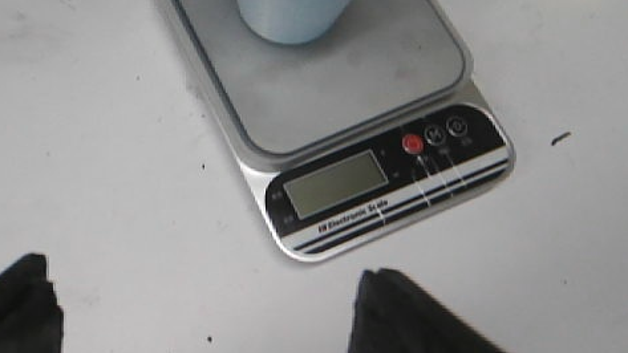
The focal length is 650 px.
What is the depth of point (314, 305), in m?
0.35
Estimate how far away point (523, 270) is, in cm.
36.0
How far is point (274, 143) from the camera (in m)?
0.34
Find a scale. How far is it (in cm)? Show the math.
Pixel: (361, 129)
Opposite edges: (220, 123), (442, 13)
Span in the image = √((442 - 220)² + (123 - 13)²) = 248 px
Actual span ≈ 14.3 cm
Distance from the camera = focal length × actual span / span in the image = 650 × 14.3 / 248 = 37.5 cm
